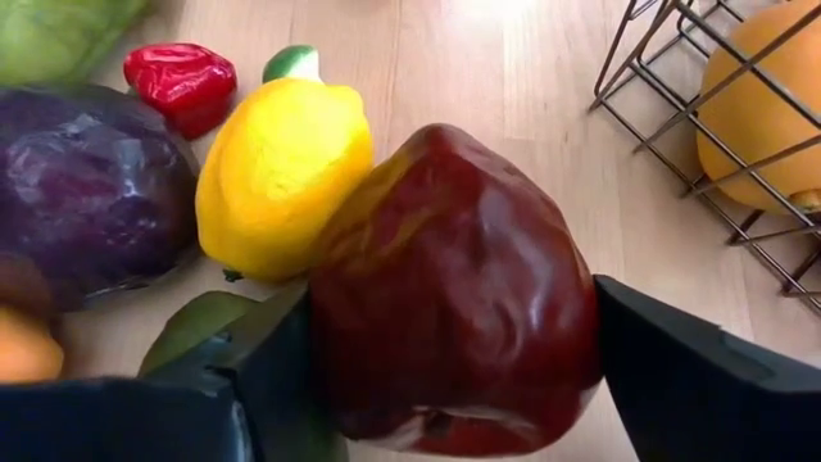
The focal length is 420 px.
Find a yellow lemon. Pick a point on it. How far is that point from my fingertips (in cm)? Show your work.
Where the fingertips would meet: pixel (450, 302), depth ≈ 10.9 cm
Yellow lemon: pixel (277, 173), depth ≈ 11.3 cm
Ahead = object depth - fingertip depth = 11.3 - 10.9 = 0.4 cm
Right of the fingertips ≈ -4.6 cm
Down from the fingertips ≈ -3.4 cm
Distance = √(ahead² + right² + down²) = √(0.4² + (-4.6)² + (-3.4)²) = 5.7 cm
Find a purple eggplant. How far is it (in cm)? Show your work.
Location: (89, 193)
Opposite edges: (98, 86), (98, 291)
Span in the image = 291 - 86 = 205 px
Real span ≈ 5.7 cm
Distance = focal length · real span / span in the image = 420 · 5.7 / 205 = 11.7 cm
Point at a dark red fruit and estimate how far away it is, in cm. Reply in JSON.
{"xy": [448, 295], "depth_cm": 7.9}
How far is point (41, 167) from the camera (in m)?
0.104
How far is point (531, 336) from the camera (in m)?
0.079
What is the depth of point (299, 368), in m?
0.089
